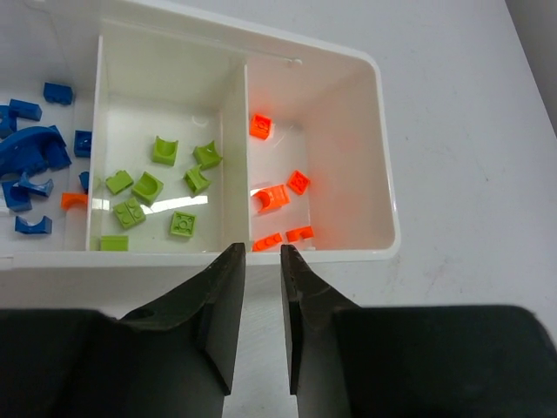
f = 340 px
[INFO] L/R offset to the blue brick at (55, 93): left 14.9 cm
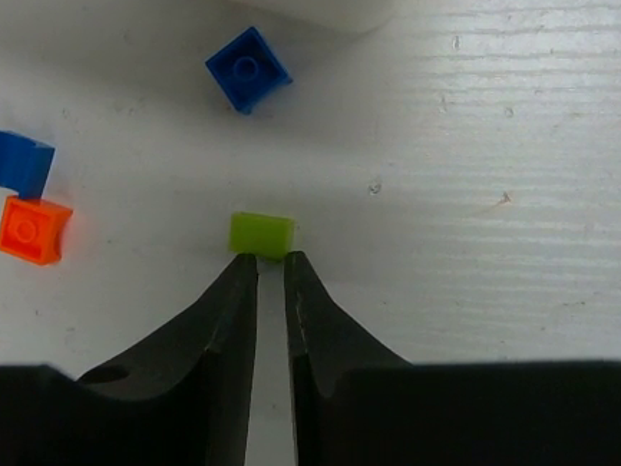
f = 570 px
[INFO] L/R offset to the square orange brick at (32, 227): left 6.7 cm
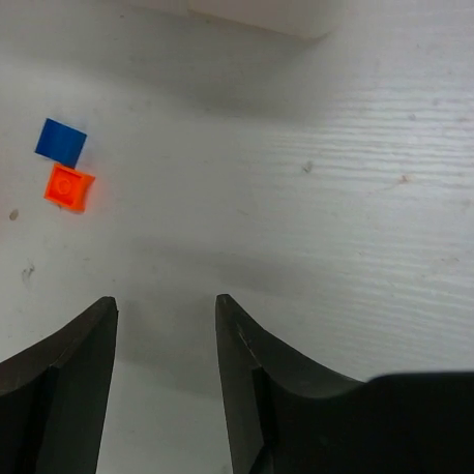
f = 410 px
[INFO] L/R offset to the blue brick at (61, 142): left 4.4 cm
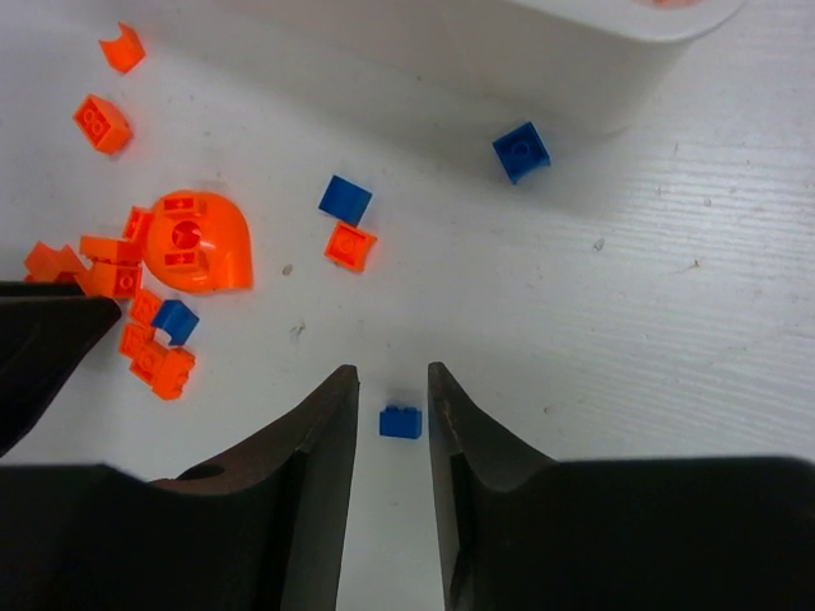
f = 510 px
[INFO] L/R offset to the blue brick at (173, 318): left 10.6 cm
